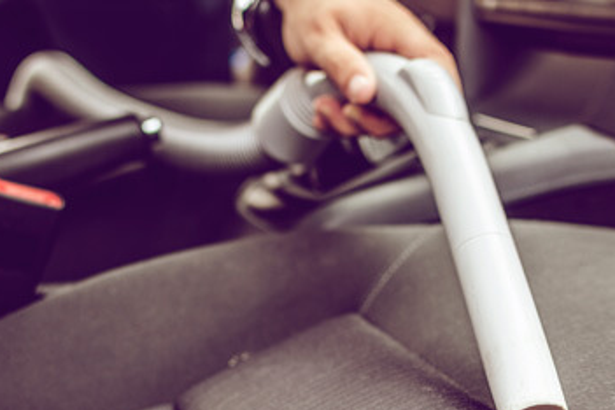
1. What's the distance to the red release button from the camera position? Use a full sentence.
The distance from the camera to the red release button is 768 millimeters.
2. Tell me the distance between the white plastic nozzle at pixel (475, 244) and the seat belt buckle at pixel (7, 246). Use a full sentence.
The straight-line distance between the white plastic nozzle at pixel (475, 244) and the seat belt buckle at pixel (7, 246) is 334 millimeters.
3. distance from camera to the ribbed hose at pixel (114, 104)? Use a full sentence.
The ribbed hose at pixel (114, 104) is at a depth of 1147 millimeters.
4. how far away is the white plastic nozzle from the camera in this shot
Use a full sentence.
The photo places the white plastic nozzle at a depth of 645 millimeters.
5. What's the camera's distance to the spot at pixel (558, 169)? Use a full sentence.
From the viewpoint of this photo, the spot at pixel (558, 169) is 894 millimeters away.
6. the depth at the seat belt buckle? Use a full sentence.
Along the camera's viewing axis, the seat belt buckle is 776 millimeters out.
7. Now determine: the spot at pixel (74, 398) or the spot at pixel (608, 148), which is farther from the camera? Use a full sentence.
Ranking the spot at pixel (74, 398) and the spot at pixel (608, 148) by depth, the farther comes out as the spot at pixel (608, 148).
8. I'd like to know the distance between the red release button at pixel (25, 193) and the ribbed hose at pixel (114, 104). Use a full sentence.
The vector from the red release button at pixel (25, 193) to the ribbed hose at pixel (114, 104) has a length of 400 millimeters.
